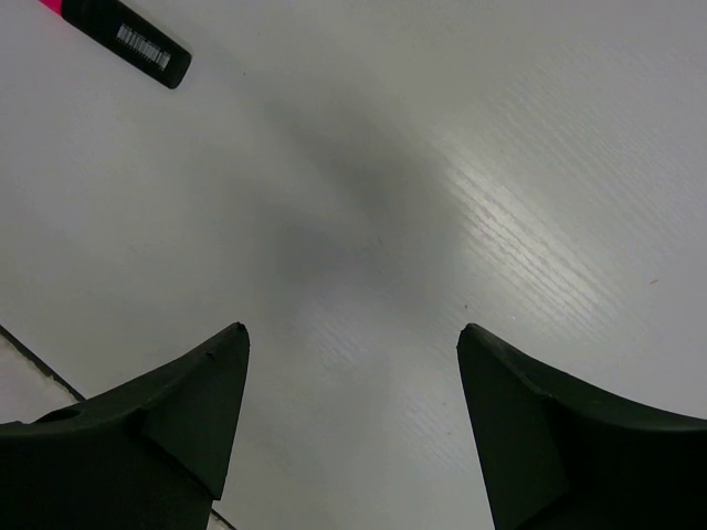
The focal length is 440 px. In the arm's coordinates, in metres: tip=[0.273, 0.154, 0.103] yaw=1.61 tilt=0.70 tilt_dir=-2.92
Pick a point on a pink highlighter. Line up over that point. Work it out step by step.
Pink highlighter: pixel (106, 21)
Spot straight below the gripper: (384, 272)
Offset right in the picture: about -0.157 m
Offset up in the picture: about 0.144 m
Picture right, in the arm's axes = (cos(yaw), sin(yaw)) = (cos(1.61), sin(1.61)) = (-0.039, 0.999)
Picture up, in the arm's axes = (-sin(yaw), cos(yaw)) = (-0.999, -0.039)
Move = offset right * picture right + offset up * picture up = -0.157 * (-0.039, 0.999) + 0.144 * (-0.999, -0.039) = (-0.138, -0.162) m
Goal = tip + move = (0.273, 0.154) + (-0.138, -0.162) = (0.135, -0.008) m
Distance to move = sqrt((-0.138)^2 + (-0.162)^2) = 0.213 m
Already lined up (within 0.02 m)? 0.213 >= 0.02, so no
